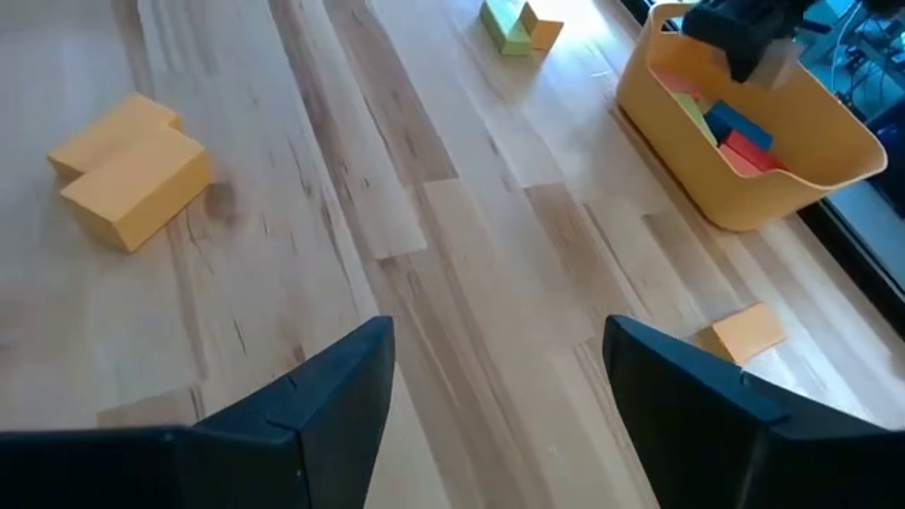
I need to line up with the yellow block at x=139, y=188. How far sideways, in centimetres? Roughly 16.7 centimetres left.
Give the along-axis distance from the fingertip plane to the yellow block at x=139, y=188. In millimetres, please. The yellow block at x=139, y=188 is 122 millimetres ahead.
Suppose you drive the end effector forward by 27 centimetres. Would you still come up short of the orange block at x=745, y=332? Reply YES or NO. NO
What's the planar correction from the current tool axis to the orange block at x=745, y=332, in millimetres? Move the gripper 183 millimetres right and 103 millimetres down.
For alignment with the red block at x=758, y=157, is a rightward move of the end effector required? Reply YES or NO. YES
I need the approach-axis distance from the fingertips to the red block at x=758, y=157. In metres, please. 0.304 metres from the fingertips.
